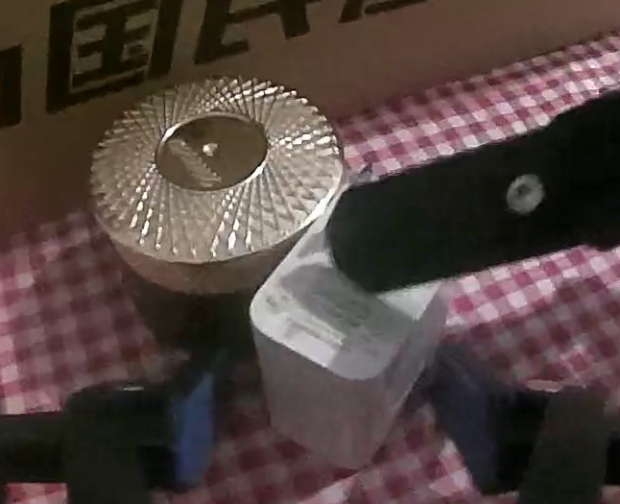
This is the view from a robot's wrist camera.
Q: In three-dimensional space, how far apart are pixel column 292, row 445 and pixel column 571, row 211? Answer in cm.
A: 8.4 centimetres.
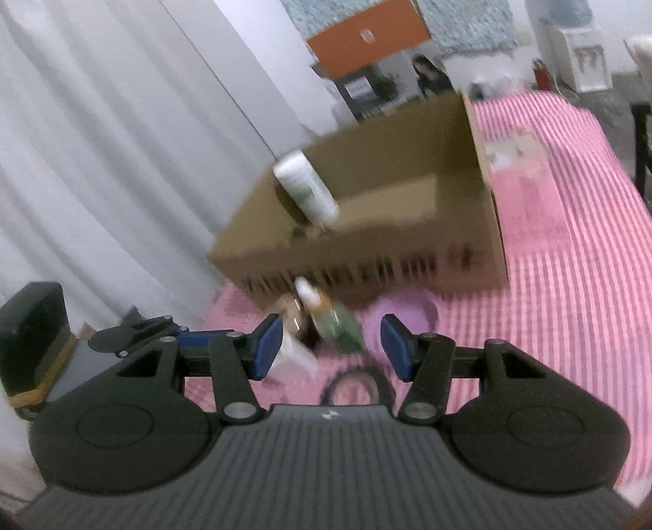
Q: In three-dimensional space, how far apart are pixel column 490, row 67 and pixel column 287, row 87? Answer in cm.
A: 110.7 centimetres.
